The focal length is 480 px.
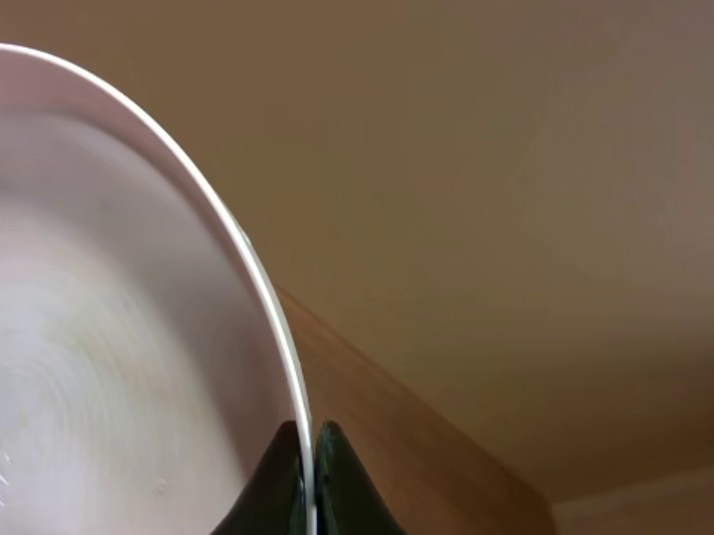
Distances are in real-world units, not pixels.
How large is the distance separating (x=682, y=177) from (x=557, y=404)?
370 mm

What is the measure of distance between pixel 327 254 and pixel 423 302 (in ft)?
0.44

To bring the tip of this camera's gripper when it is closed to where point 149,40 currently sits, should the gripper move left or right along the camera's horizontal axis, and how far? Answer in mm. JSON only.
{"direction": "left", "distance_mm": 177}

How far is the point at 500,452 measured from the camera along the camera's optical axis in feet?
2.67

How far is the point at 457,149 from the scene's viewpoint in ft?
1.55

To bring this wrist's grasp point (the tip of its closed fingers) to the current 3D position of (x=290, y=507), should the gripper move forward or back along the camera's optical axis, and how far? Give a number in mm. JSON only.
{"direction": "back", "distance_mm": 31}

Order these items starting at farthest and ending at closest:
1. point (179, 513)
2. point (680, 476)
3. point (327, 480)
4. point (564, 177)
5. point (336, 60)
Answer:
point (680, 476) → point (564, 177) → point (336, 60) → point (179, 513) → point (327, 480)

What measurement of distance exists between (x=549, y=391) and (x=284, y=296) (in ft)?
1.30

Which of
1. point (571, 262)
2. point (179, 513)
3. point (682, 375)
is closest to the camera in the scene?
point (179, 513)

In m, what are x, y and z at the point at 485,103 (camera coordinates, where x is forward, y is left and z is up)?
(0.444, -0.114, 0.147)

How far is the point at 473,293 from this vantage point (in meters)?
0.59

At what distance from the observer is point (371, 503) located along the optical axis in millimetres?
62

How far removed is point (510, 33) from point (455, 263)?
0.803ft

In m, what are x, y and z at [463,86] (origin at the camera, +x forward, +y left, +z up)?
(0.436, -0.093, 0.160)

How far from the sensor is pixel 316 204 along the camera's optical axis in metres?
0.52

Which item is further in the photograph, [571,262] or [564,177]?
[571,262]

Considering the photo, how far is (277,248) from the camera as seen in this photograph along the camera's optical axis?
56.4 cm

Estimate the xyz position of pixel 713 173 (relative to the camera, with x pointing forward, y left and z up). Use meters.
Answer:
(0.478, -0.328, 0.088)

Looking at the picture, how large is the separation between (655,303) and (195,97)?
1.816 ft

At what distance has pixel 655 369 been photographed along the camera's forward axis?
0.66m

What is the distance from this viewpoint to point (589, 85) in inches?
16.96

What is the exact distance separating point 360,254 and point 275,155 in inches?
6.00

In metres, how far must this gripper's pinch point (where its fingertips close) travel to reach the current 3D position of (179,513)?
0.04

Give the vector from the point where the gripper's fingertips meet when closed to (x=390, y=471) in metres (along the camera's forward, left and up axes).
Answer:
(0.499, -0.049, -0.214)

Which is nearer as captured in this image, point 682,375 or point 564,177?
point 564,177

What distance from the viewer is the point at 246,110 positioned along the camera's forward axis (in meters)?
0.46

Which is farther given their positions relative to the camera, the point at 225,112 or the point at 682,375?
the point at 682,375
